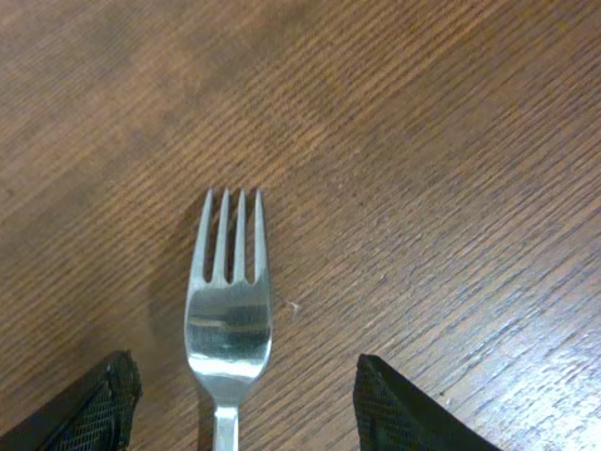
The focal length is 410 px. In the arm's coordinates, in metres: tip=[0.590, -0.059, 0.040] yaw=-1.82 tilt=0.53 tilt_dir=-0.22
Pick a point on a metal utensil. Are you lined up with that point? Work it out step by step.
Metal utensil: pixel (228, 306)
Going straight down, the gripper lands at: (242, 343)
Offset right in the image: about -0.005 m
Offset up in the image: about 0.012 m
Image right, in the arm's axes = (cos(yaw), sin(yaw)) = (cos(-1.82), sin(-1.82)) = (-0.247, -0.969)
Image up, in the arm's axes = (-sin(yaw), cos(yaw)) = (0.969, -0.247)
Move = offset right * image right + offset up * image up = -0.005 * (-0.247, -0.969) + 0.012 * (0.969, -0.247) = (0.013, 0.002) m
Goal = tip + move = (0.590, -0.059) + (0.013, 0.002) = (0.603, -0.057) m
Distance to move = sqrt(0.013^2 + 0.002^2) = 0.013 m
Lined up (within 0.02 m)? 0.013 < 0.02, so yes
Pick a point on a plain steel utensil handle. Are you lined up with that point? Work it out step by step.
Plain steel utensil handle: pixel (226, 414)
Going straight down, the gripper lands at: (242, 343)
Offset right in the image: about -0.005 m
Offset up in the image: about -0.023 m
Image right, in the arm's axes = (cos(yaw), sin(yaw)) = (cos(-1.82), sin(-1.82)) = (-0.247, -0.969)
Image up, in the arm's axes = (-sin(yaw), cos(yaw)) = (0.969, -0.247)
Move = offset right * image right + offset up * image up = -0.005 * (-0.247, -0.969) + (-0.023) * (0.969, -0.247) = (-0.021, 0.011) m
Goal = tip + move = (0.590, -0.059) + (-0.021, 0.011) = (0.569, -0.048) m
Distance to move = sqrt((-0.021)^2 + 0.011^2) = 0.024 m
Lined up (within 0.02 m)? 0.024 >= 0.02, so no
